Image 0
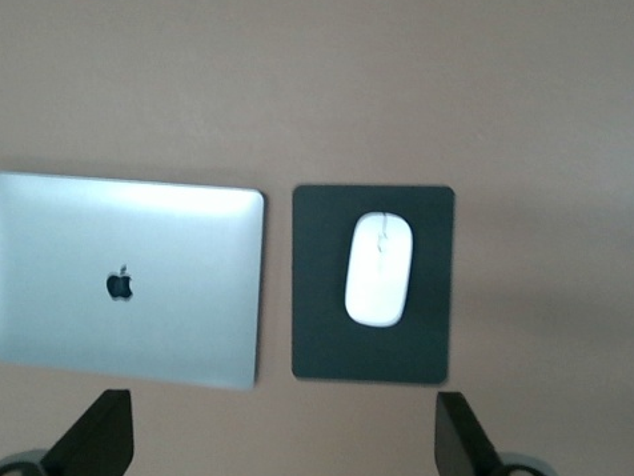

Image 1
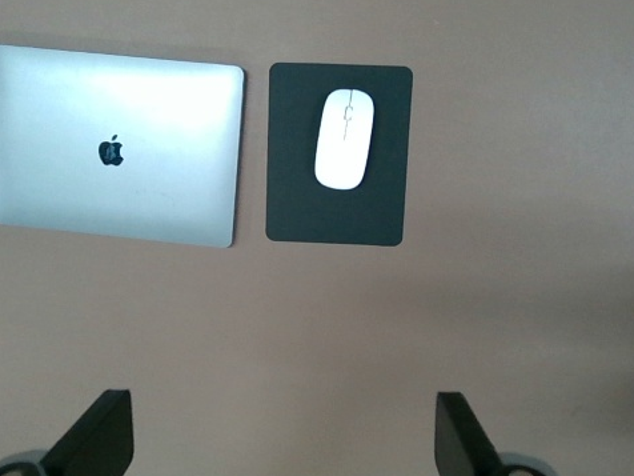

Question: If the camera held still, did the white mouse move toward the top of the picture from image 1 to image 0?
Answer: no

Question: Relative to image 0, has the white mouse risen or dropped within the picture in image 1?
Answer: risen

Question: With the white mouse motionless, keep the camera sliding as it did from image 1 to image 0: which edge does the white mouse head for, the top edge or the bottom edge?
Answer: the bottom edge

